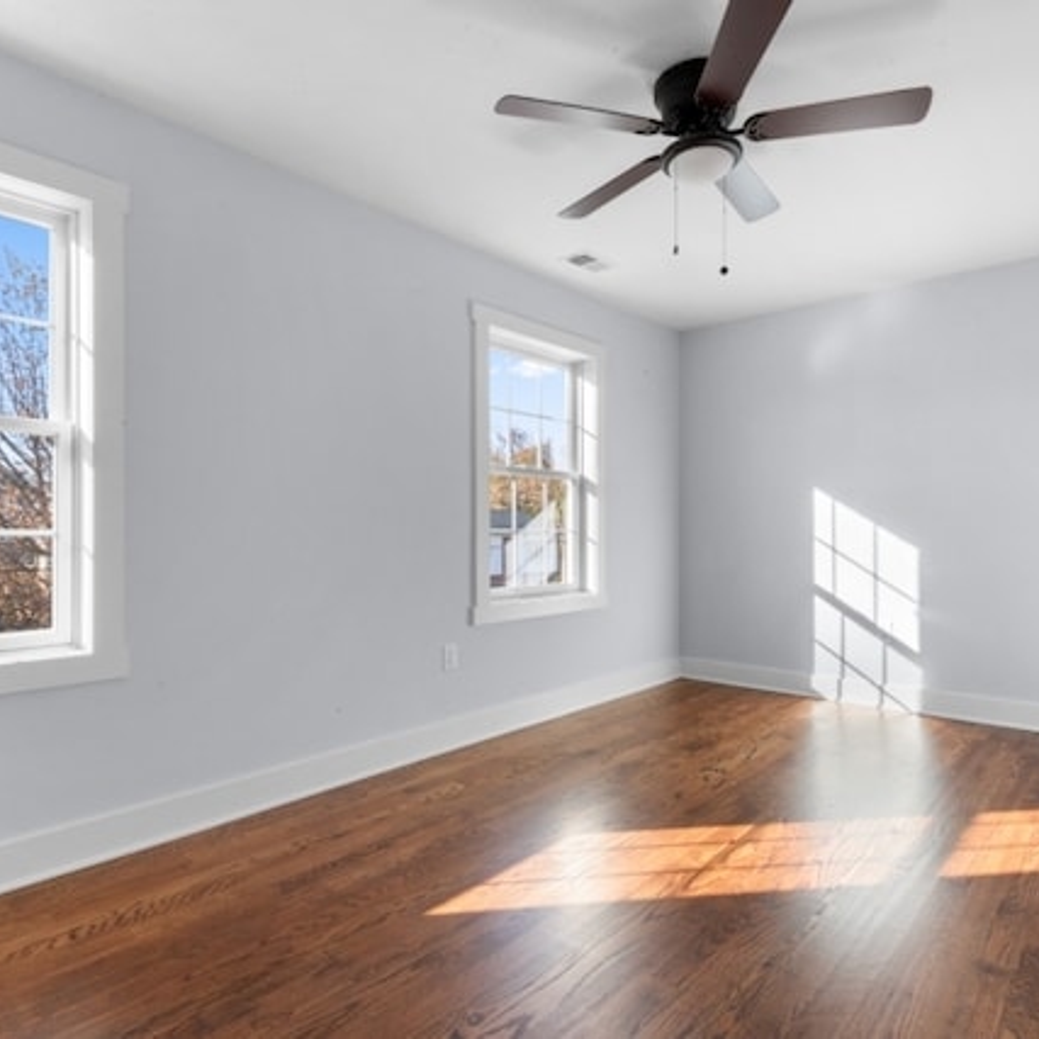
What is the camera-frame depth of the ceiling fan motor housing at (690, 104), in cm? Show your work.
Edge pixels: (655, 105), (734, 105)
True size parallel to the image plane ≈ 25.7 cm
Size in the image = 734 - 655 = 79 px
Focal length ≈ 750 px
Depth = focal length * true size / size in the image = 750 * 25.7 / 79 = 244.0 cm
